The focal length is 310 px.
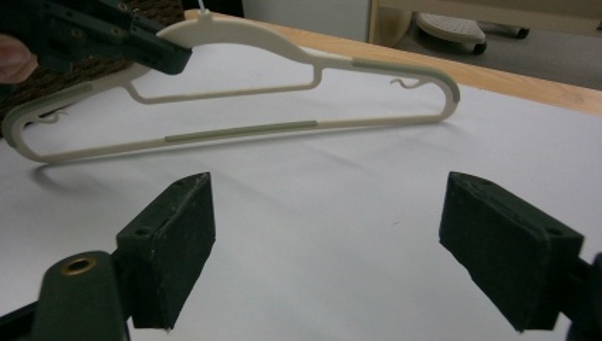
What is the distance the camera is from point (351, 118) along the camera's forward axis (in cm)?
31.4

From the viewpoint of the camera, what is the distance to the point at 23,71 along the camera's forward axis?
18.8 centimetres

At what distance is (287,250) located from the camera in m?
0.221

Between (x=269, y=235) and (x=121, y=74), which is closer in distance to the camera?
(x=269, y=235)

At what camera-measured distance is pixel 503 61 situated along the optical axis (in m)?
1.572

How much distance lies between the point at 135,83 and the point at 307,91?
23.1cm

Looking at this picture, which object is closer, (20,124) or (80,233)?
(80,233)

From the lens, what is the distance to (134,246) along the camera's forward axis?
0.212 feet

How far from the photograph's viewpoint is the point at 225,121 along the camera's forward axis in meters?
0.335

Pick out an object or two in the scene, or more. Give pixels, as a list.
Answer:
- hanger (284,130)

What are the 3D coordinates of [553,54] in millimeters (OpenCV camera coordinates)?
(1307, -598, 1586)

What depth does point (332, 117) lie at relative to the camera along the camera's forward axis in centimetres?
32.8

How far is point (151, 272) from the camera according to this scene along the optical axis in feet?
0.216

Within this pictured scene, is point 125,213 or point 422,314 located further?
point 125,213

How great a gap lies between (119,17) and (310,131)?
18.1 centimetres

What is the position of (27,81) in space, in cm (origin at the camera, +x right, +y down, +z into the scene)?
(-29.6, -9.6, 33.2)

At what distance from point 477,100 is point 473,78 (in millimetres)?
89

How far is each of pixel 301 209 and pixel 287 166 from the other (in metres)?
0.050
